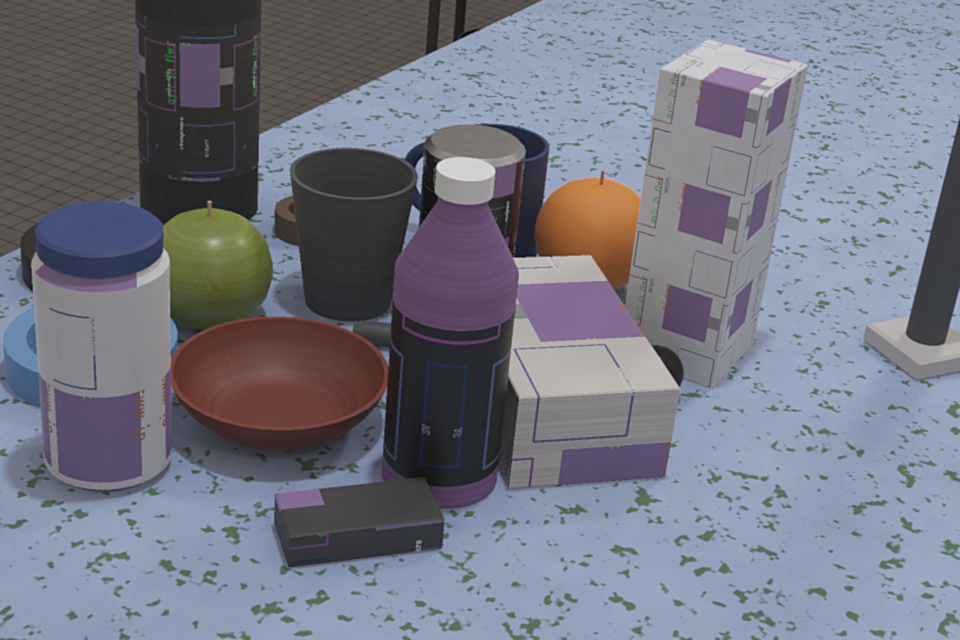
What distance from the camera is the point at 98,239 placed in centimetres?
77.2

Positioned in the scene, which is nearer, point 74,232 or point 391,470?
point 74,232

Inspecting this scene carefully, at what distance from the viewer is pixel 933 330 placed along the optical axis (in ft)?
3.35

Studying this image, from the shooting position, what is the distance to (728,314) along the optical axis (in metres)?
0.96

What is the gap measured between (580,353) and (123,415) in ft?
0.85

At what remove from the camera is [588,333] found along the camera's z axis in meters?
0.91

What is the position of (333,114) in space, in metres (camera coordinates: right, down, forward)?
(-0.129, -0.180, 1.342)

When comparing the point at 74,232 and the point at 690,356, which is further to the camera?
the point at 690,356

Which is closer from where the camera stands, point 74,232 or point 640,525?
point 74,232

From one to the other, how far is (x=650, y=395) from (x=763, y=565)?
0.366 ft

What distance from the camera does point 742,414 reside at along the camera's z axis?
958 mm

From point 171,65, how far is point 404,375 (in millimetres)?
364

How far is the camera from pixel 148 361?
80.0 cm

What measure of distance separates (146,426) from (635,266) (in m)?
0.33

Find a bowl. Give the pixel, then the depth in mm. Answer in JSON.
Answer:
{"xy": [278, 380], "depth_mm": 937}

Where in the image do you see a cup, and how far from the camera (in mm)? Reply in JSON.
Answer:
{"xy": [350, 228], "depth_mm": 975}

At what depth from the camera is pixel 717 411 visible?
95.9 cm

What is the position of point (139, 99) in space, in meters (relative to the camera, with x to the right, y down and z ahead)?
(-0.244, -0.158, 1.094)

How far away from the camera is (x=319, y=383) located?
0.94 metres
